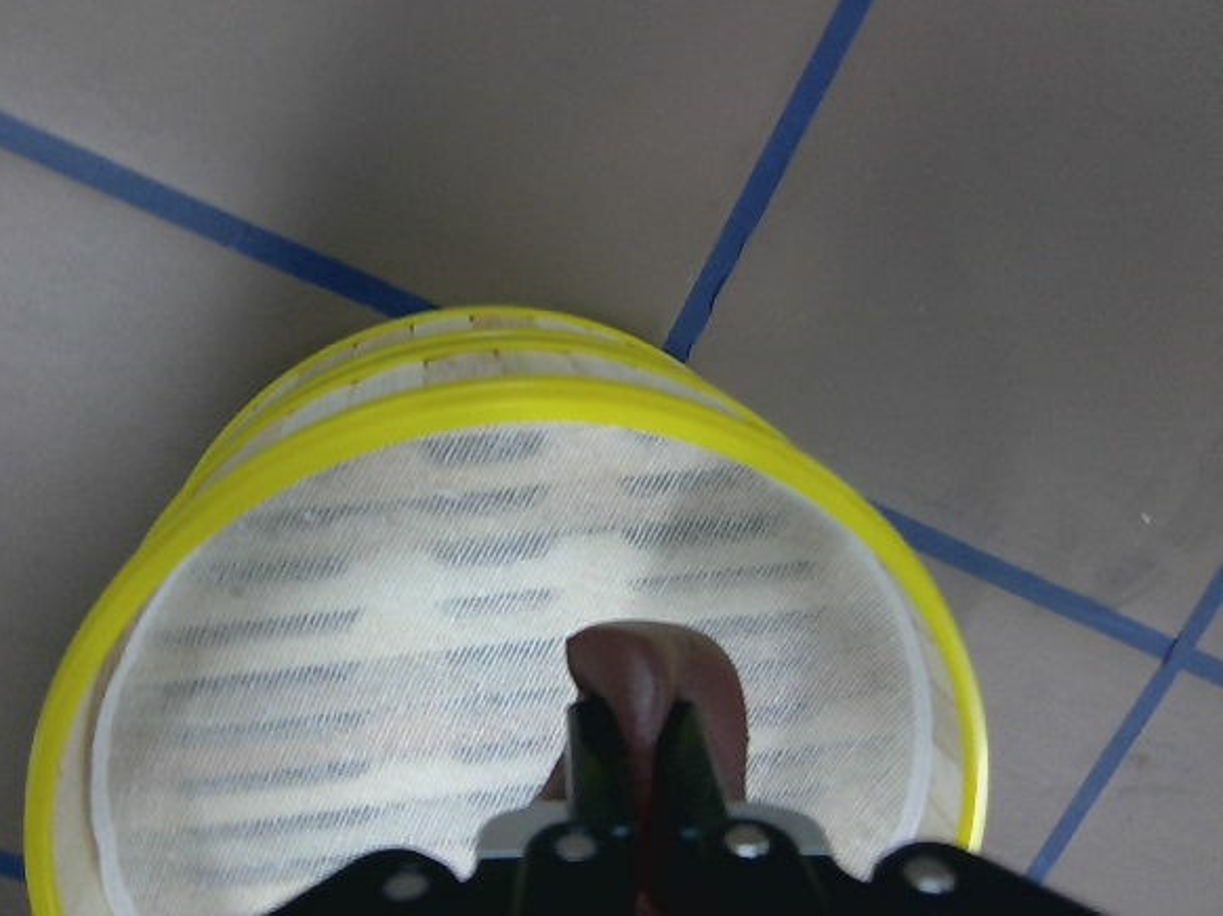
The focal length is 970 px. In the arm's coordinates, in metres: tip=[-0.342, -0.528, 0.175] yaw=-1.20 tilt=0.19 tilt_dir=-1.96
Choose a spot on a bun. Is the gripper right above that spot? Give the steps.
Bun: pixel (660, 694)
Going straight down, the gripper lands at: (557, 562)
Offset right in the picture ≈ 0.003 m
Offset up in the picture ≈ 0.016 m (measured parallel to the ground, though from here the point appears below the landing spot)
Picture right, in the arm's axes = (cos(yaw), sin(yaw)) = (cos(-1.20), sin(-1.20)) = (0.362, -0.932)
Picture up, in the arm's axes = (-sin(yaw), cos(yaw)) = (0.932, 0.362)
Move = offset right * picture right + offset up * picture up = 0.003 * (0.362, -0.932) + 0.016 * (0.932, 0.362) = (0.016, 0.003) m
Goal = tip + move = (-0.342, -0.528) + (0.016, 0.003) = (-0.326, -0.525) m
Length of the move = sqrt(0.016^2 + 0.003^2) = 0.016 m
Lined up (within 0.02 m)? 0.016 < 0.02, so yes
